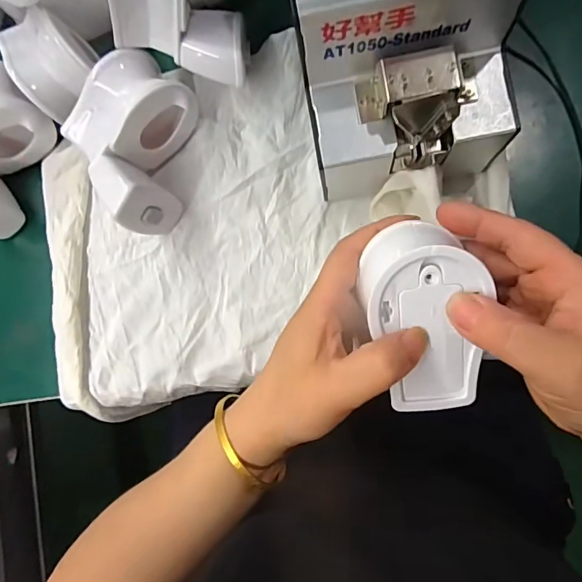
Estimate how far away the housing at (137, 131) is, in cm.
34.8
